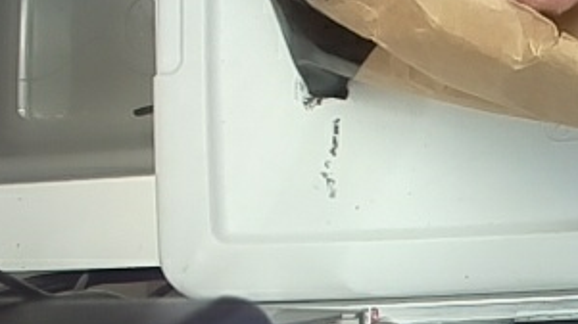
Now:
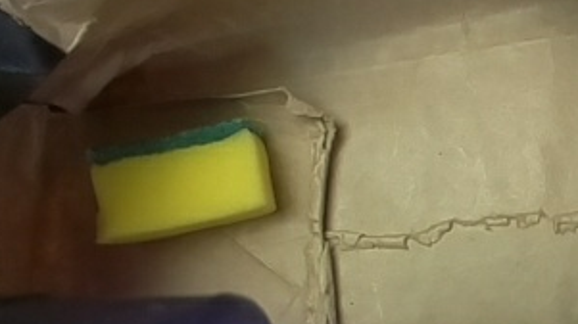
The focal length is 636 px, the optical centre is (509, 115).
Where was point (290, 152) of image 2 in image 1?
out of view
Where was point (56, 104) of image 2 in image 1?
out of view
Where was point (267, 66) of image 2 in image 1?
out of view
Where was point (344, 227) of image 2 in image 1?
out of view
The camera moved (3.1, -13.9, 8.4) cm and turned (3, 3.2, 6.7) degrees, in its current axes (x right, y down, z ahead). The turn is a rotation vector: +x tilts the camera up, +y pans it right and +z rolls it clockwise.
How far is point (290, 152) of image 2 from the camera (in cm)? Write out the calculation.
Same point in image 1: out of view, so can't triangulate
Depth by eye ≈ 21.8 cm
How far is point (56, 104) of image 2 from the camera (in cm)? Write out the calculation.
Same point in image 1: out of view, so can't triangulate
Depth by eye ≈ 20.1 cm
